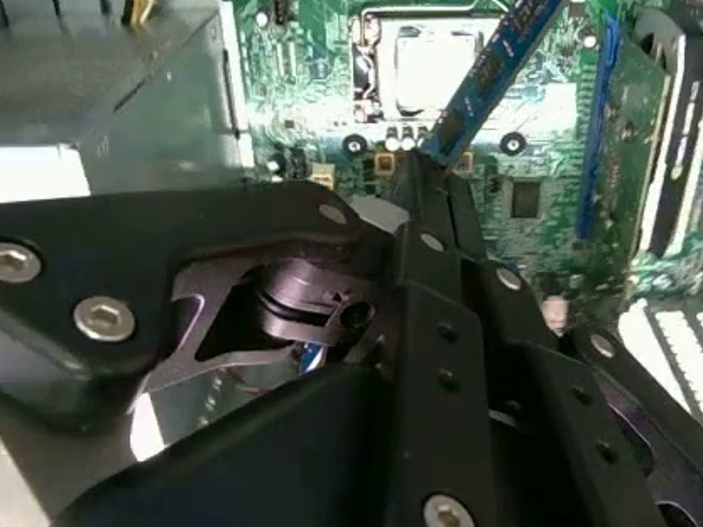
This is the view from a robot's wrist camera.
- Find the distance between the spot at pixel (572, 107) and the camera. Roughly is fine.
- Roughly 30 cm.
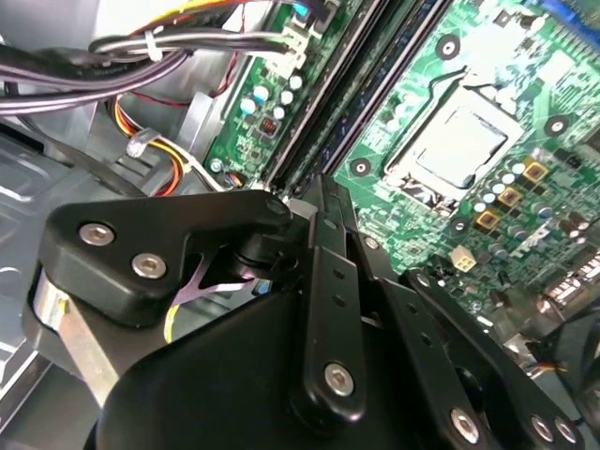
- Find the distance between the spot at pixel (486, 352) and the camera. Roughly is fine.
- Roughly 10 cm.
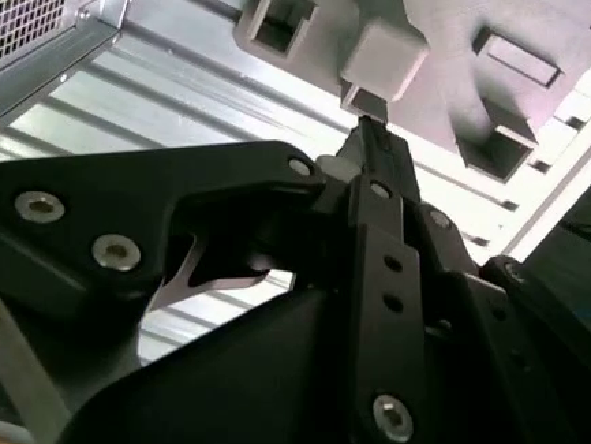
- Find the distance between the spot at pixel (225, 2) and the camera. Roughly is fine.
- Roughly 34 cm.
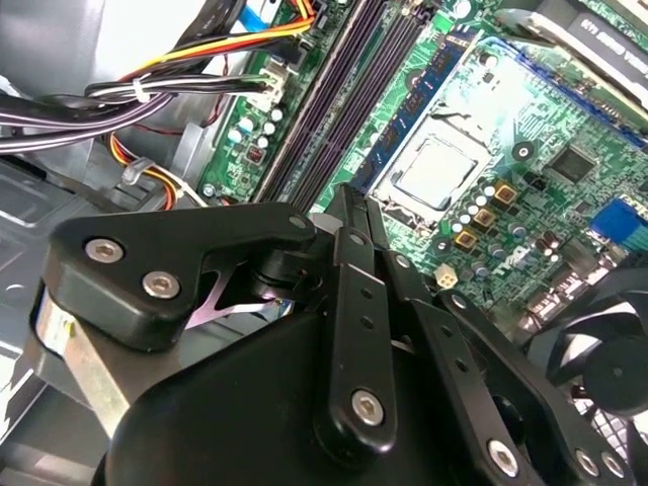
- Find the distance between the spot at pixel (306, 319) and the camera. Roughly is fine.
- Roughly 9 cm.
